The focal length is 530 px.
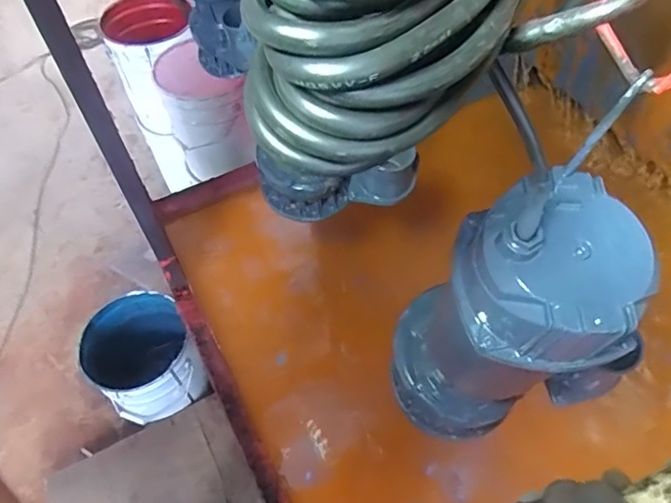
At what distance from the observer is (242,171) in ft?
4.720

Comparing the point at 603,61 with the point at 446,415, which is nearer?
the point at 446,415

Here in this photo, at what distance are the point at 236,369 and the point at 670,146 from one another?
3.698 ft

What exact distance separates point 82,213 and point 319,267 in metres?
1.228

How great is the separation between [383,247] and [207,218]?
1.639ft

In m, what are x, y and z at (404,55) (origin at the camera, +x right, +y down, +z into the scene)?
(0.019, -0.052, 0.141)

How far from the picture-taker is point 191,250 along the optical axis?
4.721 ft

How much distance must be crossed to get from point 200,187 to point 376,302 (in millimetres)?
588

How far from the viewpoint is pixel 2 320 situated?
1.831 m

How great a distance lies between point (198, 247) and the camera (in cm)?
143.4

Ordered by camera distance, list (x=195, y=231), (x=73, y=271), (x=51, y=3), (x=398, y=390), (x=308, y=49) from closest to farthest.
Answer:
1. (x=308, y=49)
2. (x=398, y=390)
3. (x=51, y=3)
4. (x=195, y=231)
5. (x=73, y=271)

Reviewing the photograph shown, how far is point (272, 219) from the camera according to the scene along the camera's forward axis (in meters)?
1.395

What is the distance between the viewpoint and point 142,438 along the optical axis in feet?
4.879

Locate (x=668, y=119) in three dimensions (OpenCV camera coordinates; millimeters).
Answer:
(710, -282, 1115)

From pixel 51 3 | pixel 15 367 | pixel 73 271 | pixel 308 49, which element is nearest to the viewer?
pixel 308 49

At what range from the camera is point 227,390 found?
1.130m

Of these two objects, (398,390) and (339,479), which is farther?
(339,479)

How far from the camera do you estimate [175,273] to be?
124.0 cm

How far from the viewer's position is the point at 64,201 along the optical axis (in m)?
2.113

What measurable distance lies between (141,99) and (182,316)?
0.874m

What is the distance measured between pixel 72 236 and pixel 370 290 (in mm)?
1392

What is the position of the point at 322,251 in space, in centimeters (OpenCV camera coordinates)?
(-3.3, 0.1, 133.9)
